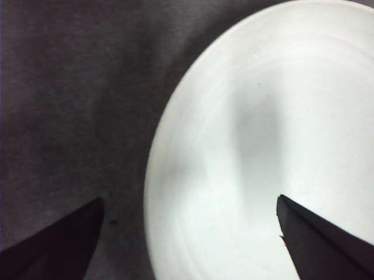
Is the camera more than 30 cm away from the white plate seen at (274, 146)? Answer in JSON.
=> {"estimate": false}
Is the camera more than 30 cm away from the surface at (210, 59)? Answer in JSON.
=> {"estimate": false}
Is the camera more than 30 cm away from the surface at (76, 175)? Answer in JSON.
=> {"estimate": false}
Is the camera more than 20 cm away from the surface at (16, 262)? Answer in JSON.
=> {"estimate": false}
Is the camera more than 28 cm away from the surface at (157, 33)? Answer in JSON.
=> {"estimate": false}
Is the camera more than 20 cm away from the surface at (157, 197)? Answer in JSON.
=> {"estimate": false}
